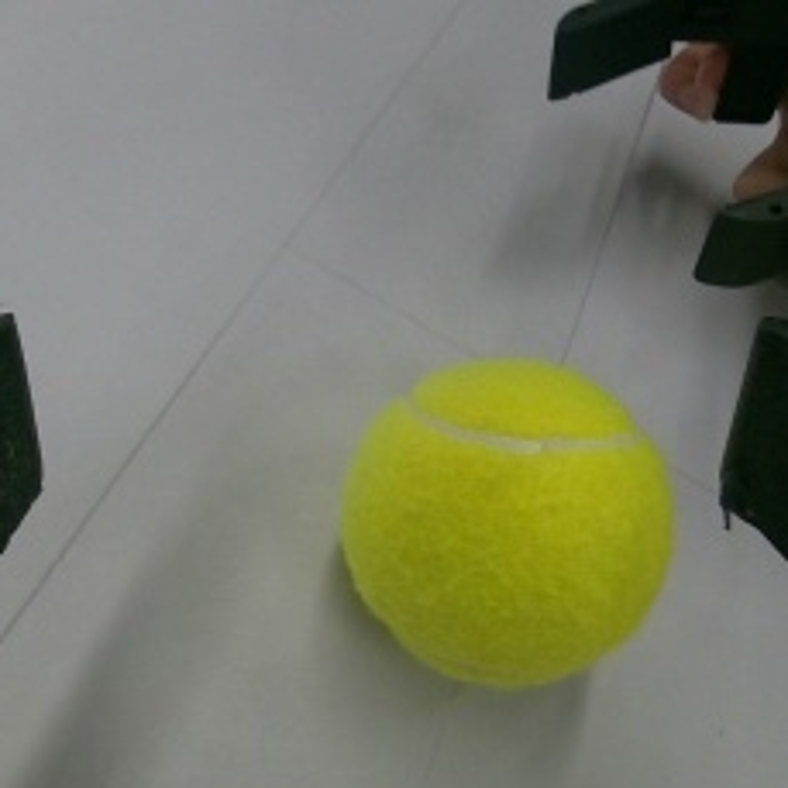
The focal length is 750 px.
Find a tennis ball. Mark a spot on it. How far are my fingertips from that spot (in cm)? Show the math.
Where the fingertips would meet: at (366, 380), depth ≈ 10.8 cm
Tennis ball: at (507, 521), depth ≈ 12.8 cm
Ahead = object depth − fingertip depth = 12.8 − 10.8 = 2.0 cm
Right of the fingertips ≈ 2.5 cm
Down from the fingertips ≈ 2.3 cm
Straight-line distance = √(ahead² + right² + down²) = √(2.0² + 2.5² + 2.3²) = 3.9 cm
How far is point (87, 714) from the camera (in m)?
0.147
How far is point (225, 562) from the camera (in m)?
0.171
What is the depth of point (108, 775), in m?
0.143
